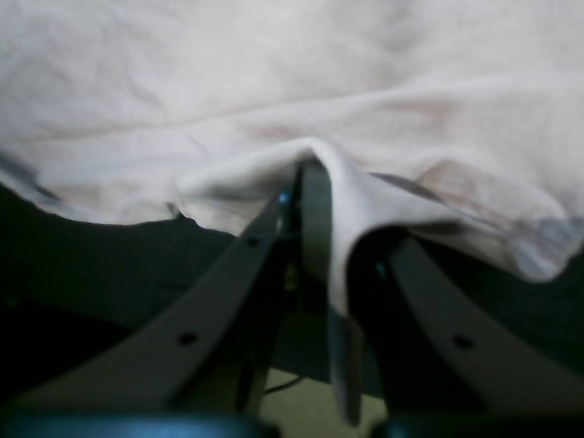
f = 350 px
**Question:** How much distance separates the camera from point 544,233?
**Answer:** 13.3 cm

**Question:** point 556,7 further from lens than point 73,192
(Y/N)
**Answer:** N

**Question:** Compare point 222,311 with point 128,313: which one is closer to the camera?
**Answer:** point 222,311

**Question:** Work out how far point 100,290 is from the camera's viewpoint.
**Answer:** 36.7 cm

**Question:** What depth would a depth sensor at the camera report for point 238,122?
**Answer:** 22.4 cm

